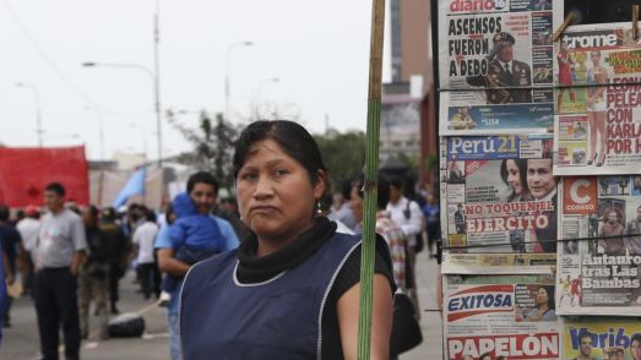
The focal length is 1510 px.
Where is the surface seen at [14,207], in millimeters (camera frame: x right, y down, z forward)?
(-6038, 538, 30705)

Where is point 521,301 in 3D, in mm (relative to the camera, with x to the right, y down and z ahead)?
(588, 358, 4416)

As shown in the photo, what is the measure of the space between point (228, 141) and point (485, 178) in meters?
45.6

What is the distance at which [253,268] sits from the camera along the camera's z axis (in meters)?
3.66

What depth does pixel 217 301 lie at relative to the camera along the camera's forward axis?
368cm

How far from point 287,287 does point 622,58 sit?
1294mm

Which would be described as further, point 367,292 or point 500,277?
point 500,277

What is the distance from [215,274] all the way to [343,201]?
12444 millimetres

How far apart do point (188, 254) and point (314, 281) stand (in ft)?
26.1

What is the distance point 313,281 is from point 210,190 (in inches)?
322

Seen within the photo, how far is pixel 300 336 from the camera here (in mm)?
3505

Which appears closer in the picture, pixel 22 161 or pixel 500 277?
pixel 500 277

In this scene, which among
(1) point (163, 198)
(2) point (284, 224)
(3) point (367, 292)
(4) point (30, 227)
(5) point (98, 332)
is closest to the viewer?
(3) point (367, 292)

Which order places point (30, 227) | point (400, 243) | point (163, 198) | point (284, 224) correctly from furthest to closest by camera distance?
point (163, 198) > point (30, 227) > point (400, 243) > point (284, 224)

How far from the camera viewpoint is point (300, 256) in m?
3.61

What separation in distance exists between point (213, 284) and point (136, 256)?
25360mm

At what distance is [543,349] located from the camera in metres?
4.42

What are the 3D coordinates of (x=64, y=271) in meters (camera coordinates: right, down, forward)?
(-2.73, 0.97, 16.57)

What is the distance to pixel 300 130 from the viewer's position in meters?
3.78

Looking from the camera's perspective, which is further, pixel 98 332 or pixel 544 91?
pixel 98 332

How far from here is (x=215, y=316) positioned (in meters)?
3.65

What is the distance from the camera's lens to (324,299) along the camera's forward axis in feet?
11.6

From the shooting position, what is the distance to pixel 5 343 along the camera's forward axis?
20556 mm
